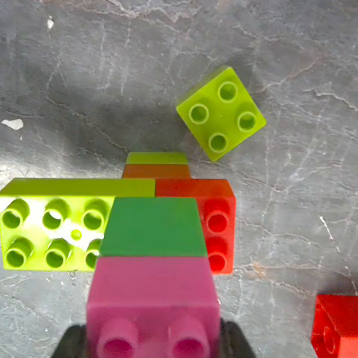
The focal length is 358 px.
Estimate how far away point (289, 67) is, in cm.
18.2
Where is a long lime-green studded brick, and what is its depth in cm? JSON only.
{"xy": [53, 231], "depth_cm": 14.2}
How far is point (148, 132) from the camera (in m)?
0.193
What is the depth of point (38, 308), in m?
0.221
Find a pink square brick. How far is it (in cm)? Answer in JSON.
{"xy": [151, 295], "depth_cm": 8.6}
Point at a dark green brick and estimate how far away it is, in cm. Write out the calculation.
Pixel: (154, 226)
Endpoints: (105, 227), (200, 226)
Span in the image = √((200 − 105)² + (227 − 226)²) = 95 px
True span ≈ 3.1 cm
Distance from the camera = focal length × true span / span in the image = 358 × 3.1 / 95 = 11.7 cm
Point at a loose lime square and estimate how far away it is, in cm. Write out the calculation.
Pixel: (220, 113)
Endpoints: (192, 134), (249, 94)
Span in the image = √((249 − 192)² + (134 − 94)²) = 70 px
True span ≈ 3.1 cm
Distance from the camera = focal length × true span / span in the image = 358 × 3.1 / 70 = 15.9 cm
